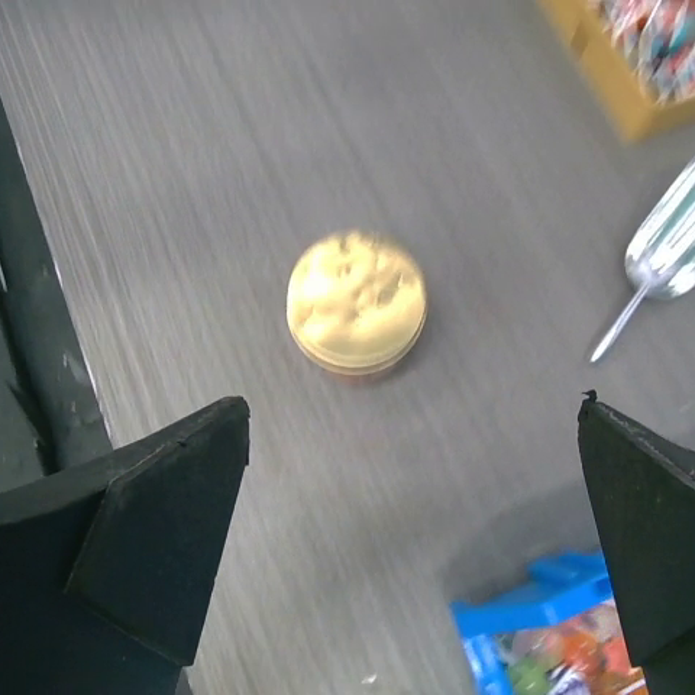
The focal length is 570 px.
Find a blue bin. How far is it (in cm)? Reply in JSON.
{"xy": [569, 582], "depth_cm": 27.4}
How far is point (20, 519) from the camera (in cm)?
6.9
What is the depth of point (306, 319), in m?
0.330
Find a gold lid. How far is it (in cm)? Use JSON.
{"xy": [356, 290], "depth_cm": 33.7}
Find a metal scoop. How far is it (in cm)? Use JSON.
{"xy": [691, 225], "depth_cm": 39.7}
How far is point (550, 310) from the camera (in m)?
0.418
